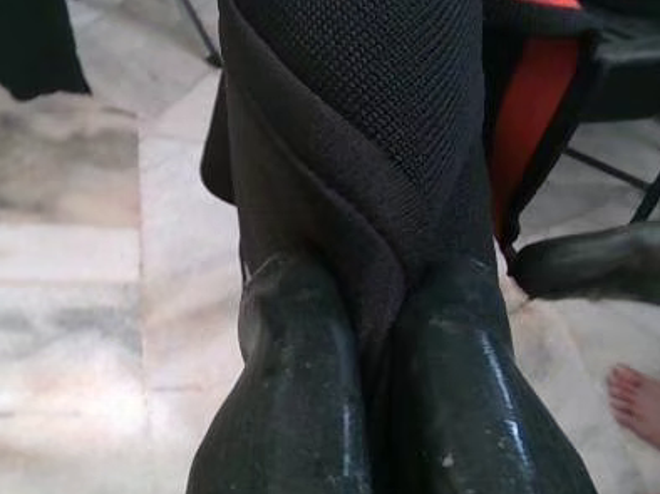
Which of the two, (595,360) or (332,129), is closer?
(332,129)

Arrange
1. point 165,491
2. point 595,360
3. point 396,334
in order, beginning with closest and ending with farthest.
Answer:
point 396,334
point 165,491
point 595,360

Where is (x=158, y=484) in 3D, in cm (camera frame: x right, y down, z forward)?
(-20.7, 28.7, 79.5)

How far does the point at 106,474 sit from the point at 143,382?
128 mm

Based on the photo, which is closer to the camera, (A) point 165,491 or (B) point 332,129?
(B) point 332,129

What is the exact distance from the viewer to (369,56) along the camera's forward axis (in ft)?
0.268

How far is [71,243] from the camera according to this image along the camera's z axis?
101.4 cm

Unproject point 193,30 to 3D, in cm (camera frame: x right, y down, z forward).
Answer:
(-26.3, -41.4, 128.9)

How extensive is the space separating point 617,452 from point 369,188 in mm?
935

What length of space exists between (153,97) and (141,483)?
72.6 cm

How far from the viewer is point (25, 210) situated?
1.049 metres

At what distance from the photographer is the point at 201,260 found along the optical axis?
1.013 metres

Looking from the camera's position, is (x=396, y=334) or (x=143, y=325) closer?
(x=396, y=334)

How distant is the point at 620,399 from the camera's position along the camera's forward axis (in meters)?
0.924

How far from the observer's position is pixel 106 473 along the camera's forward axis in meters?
0.799

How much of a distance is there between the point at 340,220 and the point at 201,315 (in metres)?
0.896

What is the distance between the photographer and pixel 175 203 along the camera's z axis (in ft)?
3.544

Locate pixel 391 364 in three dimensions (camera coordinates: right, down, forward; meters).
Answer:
(0.006, 0.013, 0.071)

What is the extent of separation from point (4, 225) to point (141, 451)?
44.7cm

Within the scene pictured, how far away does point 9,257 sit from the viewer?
99.0cm

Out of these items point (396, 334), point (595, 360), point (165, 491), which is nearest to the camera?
point (396, 334)

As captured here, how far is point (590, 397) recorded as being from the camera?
935 mm

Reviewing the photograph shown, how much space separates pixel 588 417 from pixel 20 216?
0.893 metres
